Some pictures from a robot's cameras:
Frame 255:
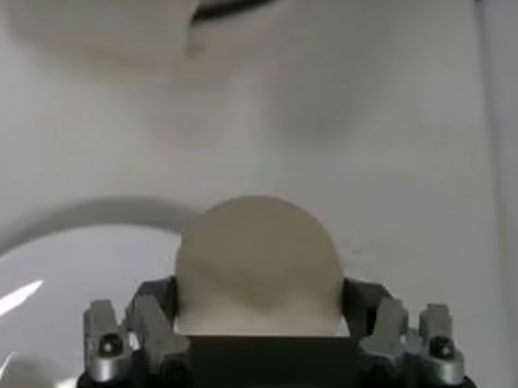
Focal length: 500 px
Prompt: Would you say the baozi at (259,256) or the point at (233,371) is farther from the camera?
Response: Of the baozi at (259,256) and the point at (233,371), the one with the larger depth is the baozi at (259,256).

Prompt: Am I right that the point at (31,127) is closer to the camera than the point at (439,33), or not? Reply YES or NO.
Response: YES

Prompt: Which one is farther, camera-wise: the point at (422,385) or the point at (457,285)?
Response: Of the two, the point at (422,385) and the point at (457,285), the farther is the point at (457,285).

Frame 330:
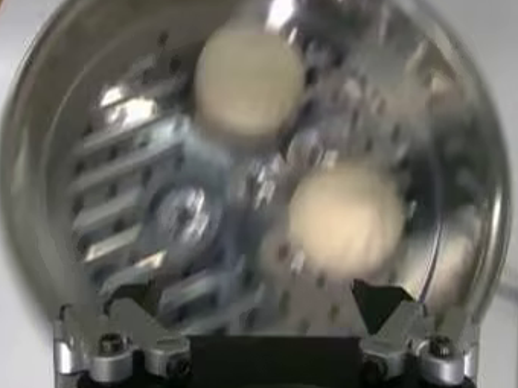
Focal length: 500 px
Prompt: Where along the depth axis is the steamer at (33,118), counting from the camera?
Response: In this image, the depth of the steamer at (33,118) is roughly 0.290 m.

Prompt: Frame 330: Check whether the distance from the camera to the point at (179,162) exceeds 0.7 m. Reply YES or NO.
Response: NO

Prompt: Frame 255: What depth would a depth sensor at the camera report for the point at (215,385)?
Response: The point at (215,385) appears at a camera distance of 0.142 m.

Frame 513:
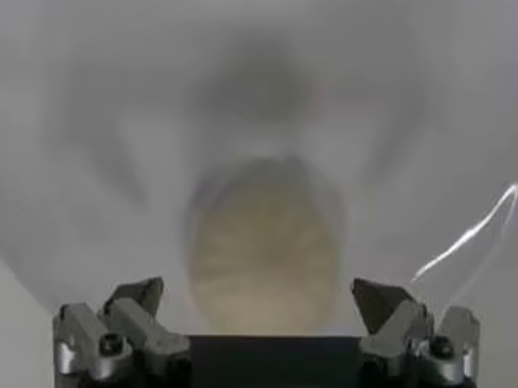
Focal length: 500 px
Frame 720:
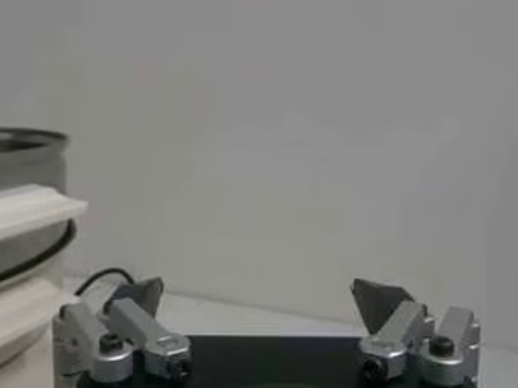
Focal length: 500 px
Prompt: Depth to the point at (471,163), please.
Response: Along the camera's viewing axis, the point at (471,163) is 0.498 m out.

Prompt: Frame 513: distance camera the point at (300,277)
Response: The distance between the lens and the point at (300,277) is 0.291 m.

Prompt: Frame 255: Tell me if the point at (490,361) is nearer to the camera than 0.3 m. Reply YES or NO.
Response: NO

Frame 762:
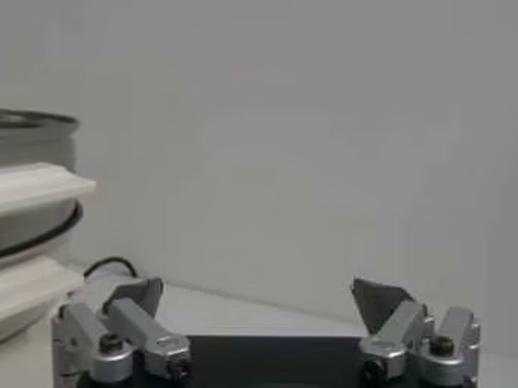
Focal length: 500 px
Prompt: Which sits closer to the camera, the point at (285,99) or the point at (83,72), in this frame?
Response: The nearer to the camera, of the point at (285,99) and the point at (83,72), is the point at (285,99).

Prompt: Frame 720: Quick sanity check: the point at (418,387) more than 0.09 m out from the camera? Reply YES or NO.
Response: YES

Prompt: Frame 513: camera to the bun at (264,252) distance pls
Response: The photo places the bun at (264,252) at a depth of 0.285 m.

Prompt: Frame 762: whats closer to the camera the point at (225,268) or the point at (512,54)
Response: Of the point at (225,268) and the point at (512,54), the camera is closer to the point at (512,54).

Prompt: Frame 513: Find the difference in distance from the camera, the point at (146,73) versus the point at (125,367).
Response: From the camera, the point at (146,73) is more distant than the point at (125,367) by 0.121 m.

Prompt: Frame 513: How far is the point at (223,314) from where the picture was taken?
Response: The point at (223,314) sits 0.285 m from the camera.

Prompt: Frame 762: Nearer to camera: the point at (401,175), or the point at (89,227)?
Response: Comparing the point at (401,175) with the point at (89,227), the nearer to the camera is the point at (401,175).

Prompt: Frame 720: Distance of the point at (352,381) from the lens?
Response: The point at (352,381) sits 0.149 m from the camera.

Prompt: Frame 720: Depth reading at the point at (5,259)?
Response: The point at (5,259) is at a depth of 0.288 m.

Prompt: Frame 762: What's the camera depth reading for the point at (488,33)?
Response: The z-distance from the camera to the point at (488,33) is 0.475 m.

